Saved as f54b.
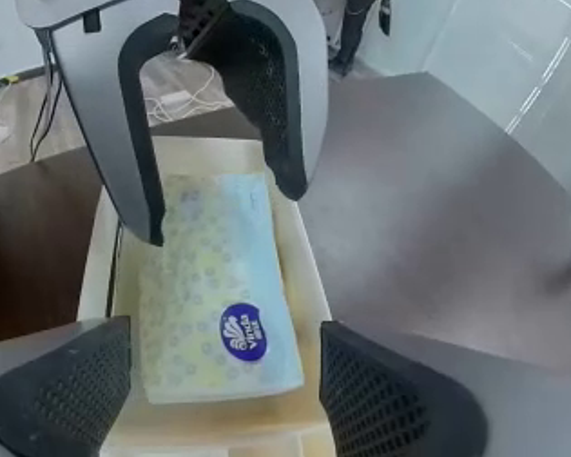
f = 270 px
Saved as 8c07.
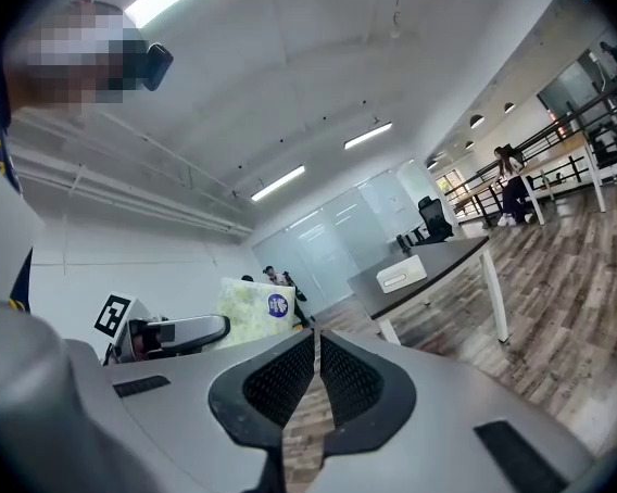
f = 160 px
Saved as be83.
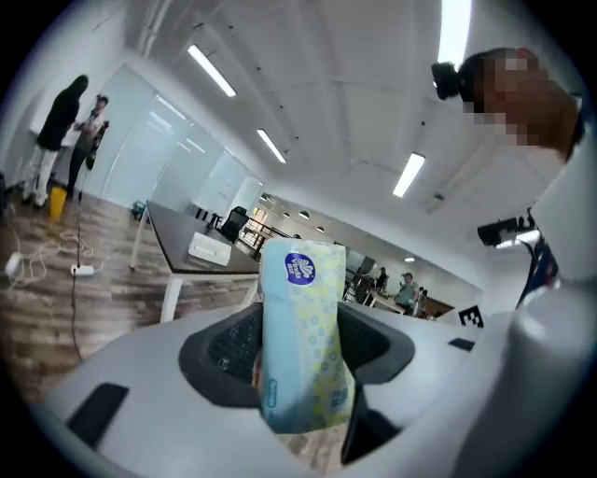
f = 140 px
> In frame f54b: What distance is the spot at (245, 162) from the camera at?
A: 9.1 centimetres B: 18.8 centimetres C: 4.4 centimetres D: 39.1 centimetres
B
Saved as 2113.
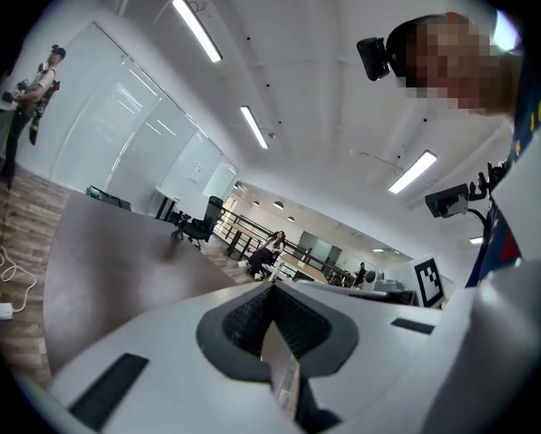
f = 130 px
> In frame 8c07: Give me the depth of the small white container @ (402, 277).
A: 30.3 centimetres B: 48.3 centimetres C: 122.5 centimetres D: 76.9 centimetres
D
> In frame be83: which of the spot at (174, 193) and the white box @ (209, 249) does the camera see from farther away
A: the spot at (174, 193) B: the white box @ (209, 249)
A
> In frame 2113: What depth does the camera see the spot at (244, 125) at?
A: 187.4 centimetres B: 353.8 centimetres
B
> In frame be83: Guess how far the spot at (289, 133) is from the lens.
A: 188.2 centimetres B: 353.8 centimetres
B
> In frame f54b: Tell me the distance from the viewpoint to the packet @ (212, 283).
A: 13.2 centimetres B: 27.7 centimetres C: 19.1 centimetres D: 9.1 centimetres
A
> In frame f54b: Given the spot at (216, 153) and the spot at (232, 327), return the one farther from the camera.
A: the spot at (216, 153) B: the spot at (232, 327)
A
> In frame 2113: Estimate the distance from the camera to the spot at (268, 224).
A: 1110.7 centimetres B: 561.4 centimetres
B
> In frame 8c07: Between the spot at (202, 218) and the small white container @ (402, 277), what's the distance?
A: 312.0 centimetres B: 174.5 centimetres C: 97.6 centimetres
A
